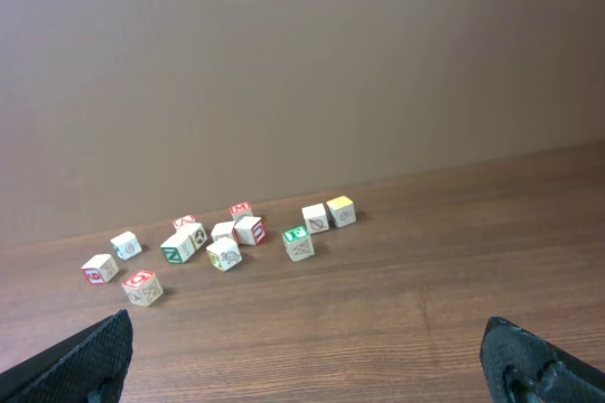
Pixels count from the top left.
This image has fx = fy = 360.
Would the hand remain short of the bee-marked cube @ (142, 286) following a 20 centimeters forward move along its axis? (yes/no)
Yes
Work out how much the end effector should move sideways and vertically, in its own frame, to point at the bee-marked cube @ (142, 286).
Left 19.8 centimeters, then down 20.1 centimeters
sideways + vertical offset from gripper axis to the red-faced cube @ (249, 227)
Left 8.3 centimeters, then down 17.3 centimeters
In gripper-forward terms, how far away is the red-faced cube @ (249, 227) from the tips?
~37.2 centimeters
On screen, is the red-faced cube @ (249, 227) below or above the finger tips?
Above
